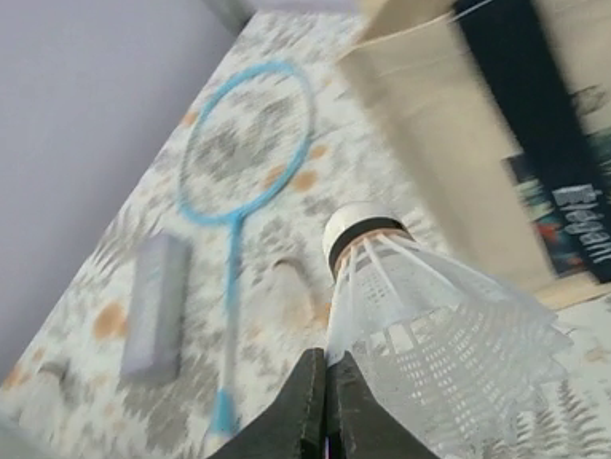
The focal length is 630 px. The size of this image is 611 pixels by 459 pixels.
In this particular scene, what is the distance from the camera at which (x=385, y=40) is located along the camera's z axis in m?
0.304

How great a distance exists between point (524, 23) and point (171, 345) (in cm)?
47.8

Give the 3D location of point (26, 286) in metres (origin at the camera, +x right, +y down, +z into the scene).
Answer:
(-0.375, 0.077, 0.848)

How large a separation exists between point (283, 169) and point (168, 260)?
16.2 centimetres

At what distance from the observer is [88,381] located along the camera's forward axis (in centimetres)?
70.5

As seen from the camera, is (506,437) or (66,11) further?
(66,11)

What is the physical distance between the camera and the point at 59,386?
2.391 feet

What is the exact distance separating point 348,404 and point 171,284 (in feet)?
1.949

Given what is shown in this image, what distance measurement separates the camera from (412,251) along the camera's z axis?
171mm

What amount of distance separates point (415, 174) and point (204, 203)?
0.430 metres

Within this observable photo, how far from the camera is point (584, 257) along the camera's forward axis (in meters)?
0.410

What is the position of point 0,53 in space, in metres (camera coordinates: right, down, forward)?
(-0.359, -0.206, 0.767)

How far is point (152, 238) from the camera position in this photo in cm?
71.3

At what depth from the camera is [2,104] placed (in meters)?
0.780

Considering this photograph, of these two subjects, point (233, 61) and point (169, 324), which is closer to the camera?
point (169, 324)

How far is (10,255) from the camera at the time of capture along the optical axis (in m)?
0.825

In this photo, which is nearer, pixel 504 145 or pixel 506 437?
pixel 504 145

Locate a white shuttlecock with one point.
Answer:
(429, 325)
